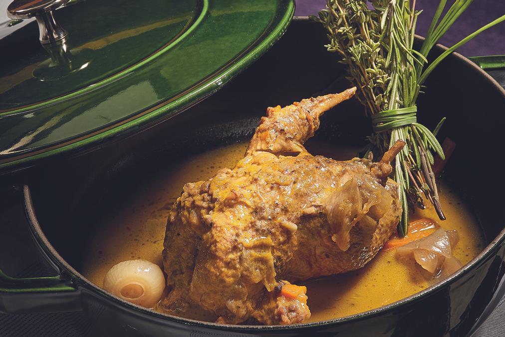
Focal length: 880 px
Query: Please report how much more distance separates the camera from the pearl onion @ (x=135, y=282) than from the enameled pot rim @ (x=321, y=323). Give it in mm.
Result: 74 millimeters.
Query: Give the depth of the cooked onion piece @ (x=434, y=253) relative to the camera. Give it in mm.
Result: 470 millimeters.
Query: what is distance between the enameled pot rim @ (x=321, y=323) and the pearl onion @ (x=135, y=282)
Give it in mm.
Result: 119 millimeters.
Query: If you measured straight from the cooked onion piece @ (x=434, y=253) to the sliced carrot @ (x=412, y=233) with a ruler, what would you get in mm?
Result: 28 millimeters.
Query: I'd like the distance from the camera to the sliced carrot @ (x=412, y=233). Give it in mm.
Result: 495 millimeters.
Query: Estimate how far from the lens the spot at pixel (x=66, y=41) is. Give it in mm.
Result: 456 millimeters.
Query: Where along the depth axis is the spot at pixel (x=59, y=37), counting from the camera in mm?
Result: 452 millimeters.
